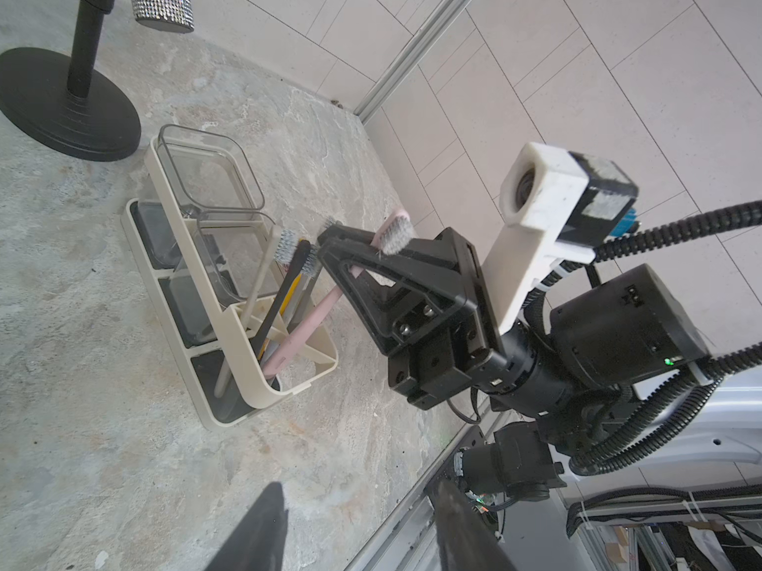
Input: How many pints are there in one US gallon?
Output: There are eight pints in one US gallon.
Input: How big is the sideways gap from the hand to the pink toothbrush seen at column 307, row 326, and which way? (in cm)
Output: 4.1 cm to the left
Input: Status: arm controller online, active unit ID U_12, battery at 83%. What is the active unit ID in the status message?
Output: The active unit ID is U_12.
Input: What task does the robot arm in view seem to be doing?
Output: Handling a toothbrush at a holder
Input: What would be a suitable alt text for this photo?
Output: A black robot arm reaches toward a cream-colored organizer holding several toothbrushes on a mottled gray surface.
Input: Compute the distance along the gripper's forward axis from the finger tips to the pink toothbrush seen at column 307, row 326. (in cm)
Output: around 15.0 cm
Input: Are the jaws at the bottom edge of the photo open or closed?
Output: They are open, with a gap between them.
